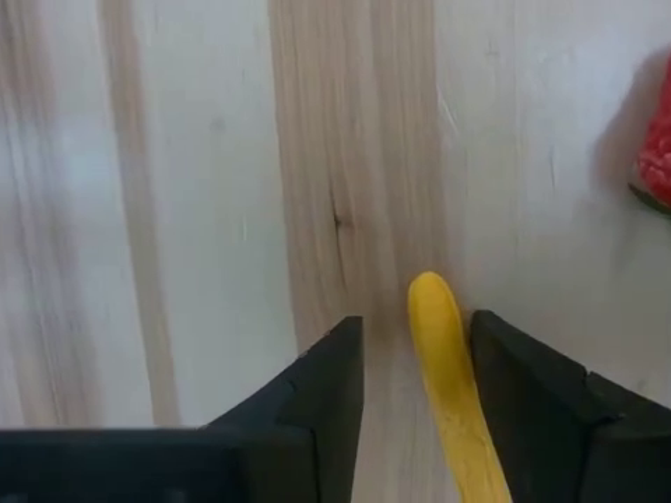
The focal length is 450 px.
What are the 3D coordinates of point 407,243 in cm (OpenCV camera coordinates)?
(1.6, -0.2, 10.0)

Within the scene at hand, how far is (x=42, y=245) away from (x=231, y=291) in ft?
0.17

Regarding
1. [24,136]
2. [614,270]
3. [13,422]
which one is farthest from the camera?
[13,422]

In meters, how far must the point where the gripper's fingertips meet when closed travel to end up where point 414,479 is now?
0.04

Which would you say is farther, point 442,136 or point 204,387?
point 204,387

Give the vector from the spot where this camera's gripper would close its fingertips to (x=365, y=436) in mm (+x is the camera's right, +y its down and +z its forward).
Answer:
(-13, 26, 4)

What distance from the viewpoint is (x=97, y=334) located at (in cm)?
12.5

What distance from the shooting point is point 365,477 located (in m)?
0.11

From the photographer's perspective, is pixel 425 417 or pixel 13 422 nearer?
pixel 425 417

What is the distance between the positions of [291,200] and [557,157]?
5.8 cm

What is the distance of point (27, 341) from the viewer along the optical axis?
130 mm

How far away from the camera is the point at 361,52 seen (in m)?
0.10

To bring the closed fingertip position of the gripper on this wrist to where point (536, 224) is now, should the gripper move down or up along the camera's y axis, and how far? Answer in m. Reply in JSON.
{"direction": "up", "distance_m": 0.025}

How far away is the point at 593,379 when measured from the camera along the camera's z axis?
67 millimetres

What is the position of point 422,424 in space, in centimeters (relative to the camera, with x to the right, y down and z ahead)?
(2.1, 4.1, 10.7)

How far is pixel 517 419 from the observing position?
0.252 feet

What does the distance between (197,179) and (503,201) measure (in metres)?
0.07

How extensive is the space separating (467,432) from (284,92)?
0.09 metres

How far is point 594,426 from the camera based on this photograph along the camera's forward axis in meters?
0.06

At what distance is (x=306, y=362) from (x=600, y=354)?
65 mm

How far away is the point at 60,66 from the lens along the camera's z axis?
0.11 metres

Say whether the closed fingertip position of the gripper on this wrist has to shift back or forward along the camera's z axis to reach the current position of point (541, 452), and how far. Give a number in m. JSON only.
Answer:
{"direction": "back", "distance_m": 0.039}

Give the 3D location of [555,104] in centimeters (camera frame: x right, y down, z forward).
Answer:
(4.4, -3.0, 8.7)

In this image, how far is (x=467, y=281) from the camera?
9.9 cm

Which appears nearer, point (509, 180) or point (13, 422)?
point (509, 180)

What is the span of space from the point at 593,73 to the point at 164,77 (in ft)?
0.30

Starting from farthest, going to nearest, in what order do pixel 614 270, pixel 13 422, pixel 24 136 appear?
pixel 13 422 > pixel 24 136 > pixel 614 270
